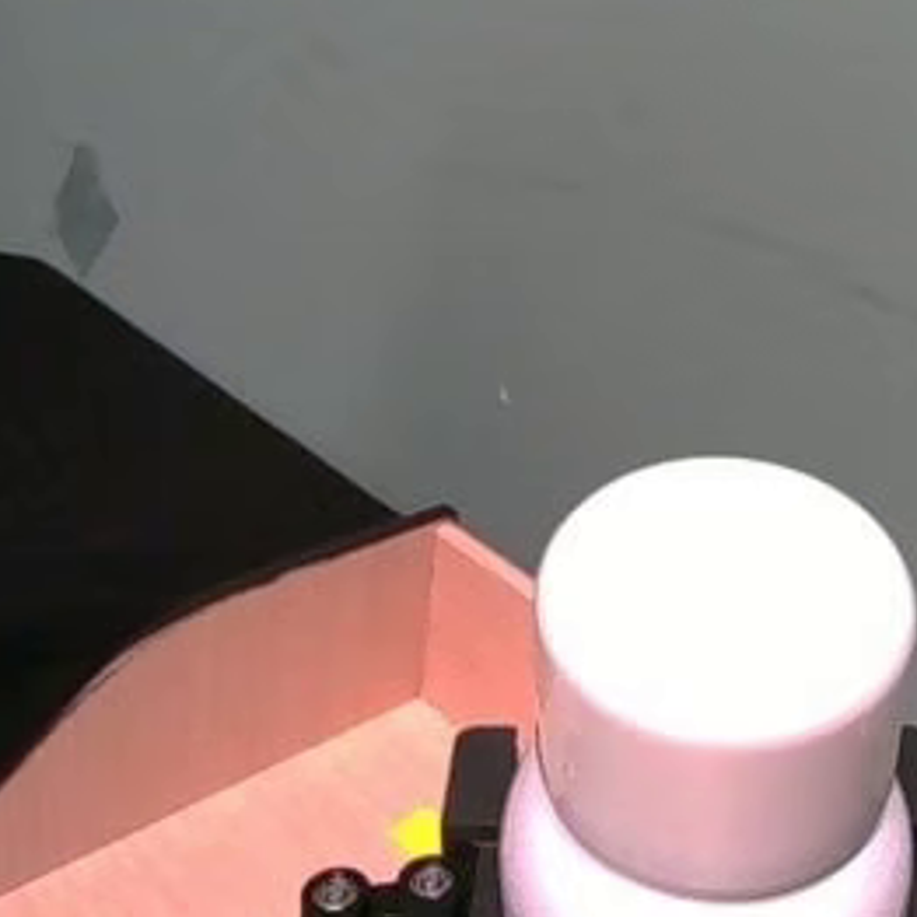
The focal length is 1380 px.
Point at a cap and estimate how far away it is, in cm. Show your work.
Pixel: (726, 607)
Edge pixels: (724, 460), (724, 894)
Apparent size = 894 - 460 = 434 px
Real size: about 4.0 cm
Depth = focal length * real size / apparent size = 1380 * 4.0 / 434 = 12.7 cm
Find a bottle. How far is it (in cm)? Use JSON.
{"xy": [701, 852], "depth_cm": 11.8}
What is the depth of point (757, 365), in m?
0.461
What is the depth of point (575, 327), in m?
0.515
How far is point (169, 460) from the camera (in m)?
0.624
